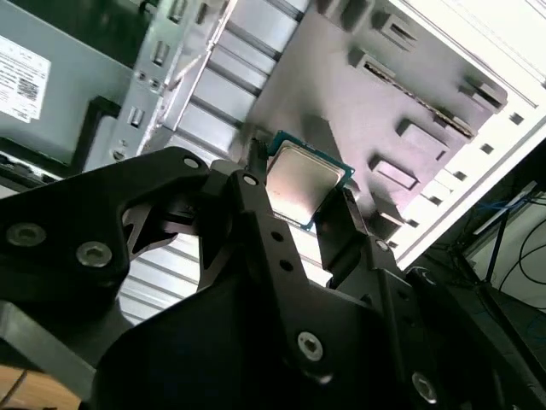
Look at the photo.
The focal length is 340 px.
Q1. The point at (543, 229) — depth?
A1. Approximately 129.7 centimetres.

Q2. Give the depth of the point at (243, 94) relative to the camera.
A2. The camera is 34.4 centimetres from the point at (243, 94).

Q3. What distance separates the point at (513, 126) from the camera?
A3. That's 36.1 centimetres.

Q4. What is the distance between the point at (467, 143) and the point at (543, 229), measured point to point?
A4. The distance is about 129.6 centimetres.

Q5. Please tell me the depth of the point at (467, 143) as seen from the camera.
A5. It's roughly 33.9 centimetres from the lens.

Q6. Which one is closer to the lens, the point at (508, 124) or the point at (89, 222), in this image?
A6. The point at (89, 222), by the look of it.

Q7. does the camera sit more than 100 centimetres from the point at (543, 276)
True or false?
A7. True.

Q8. how far between the point at (513, 126) and the point at (543, 276)
A8. I'd say 145.5 centimetres.

